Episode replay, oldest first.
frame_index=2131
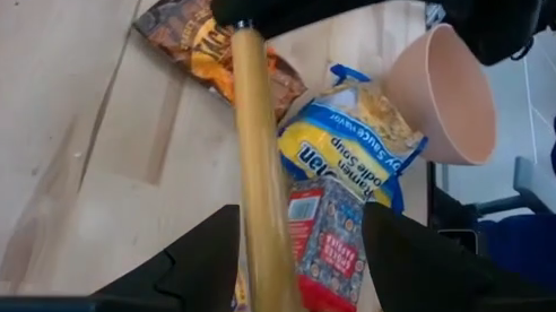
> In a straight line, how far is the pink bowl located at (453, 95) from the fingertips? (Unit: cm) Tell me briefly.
The pink bowl located at (453, 95) lies roughly 38.8 centimeters from the fingertips.
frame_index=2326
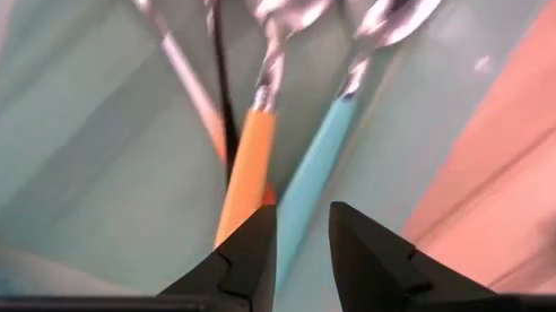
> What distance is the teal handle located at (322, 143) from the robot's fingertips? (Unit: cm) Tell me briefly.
The teal handle located at (322, 143) sits 7.2 centimeters from the gripper's fingertips.
